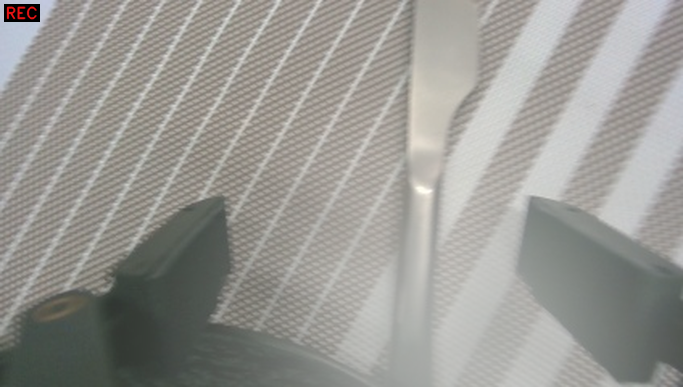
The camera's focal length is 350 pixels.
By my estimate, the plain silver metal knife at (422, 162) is 10.7 cm from the camera.
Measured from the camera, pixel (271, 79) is 11.6 cm away.
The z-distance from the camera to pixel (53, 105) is 12.5 cm.
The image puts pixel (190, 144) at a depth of 11.7 cm.
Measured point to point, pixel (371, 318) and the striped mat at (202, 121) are 8.4 cm apart.
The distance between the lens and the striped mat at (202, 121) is 11.8 cm.
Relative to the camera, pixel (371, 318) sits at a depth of 10.6 cm.
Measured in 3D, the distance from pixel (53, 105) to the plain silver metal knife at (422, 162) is 13.1 cm.
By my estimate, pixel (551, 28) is 10.8 cm from the camera.
